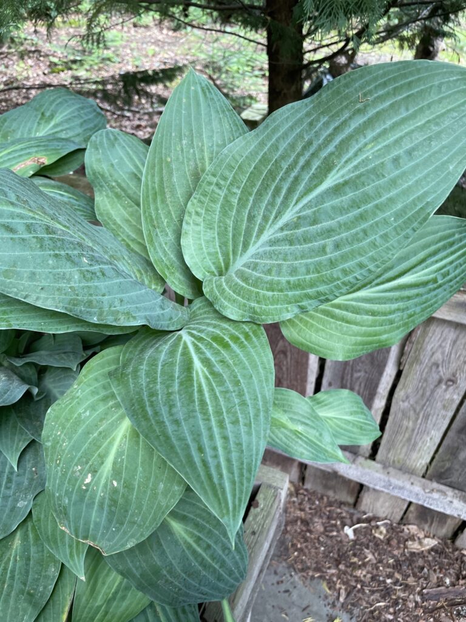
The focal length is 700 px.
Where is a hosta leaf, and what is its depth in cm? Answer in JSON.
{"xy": [204, 403], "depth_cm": 73.5}
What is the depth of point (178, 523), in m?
0.984
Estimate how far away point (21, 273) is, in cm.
72.3
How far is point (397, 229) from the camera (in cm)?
75.0
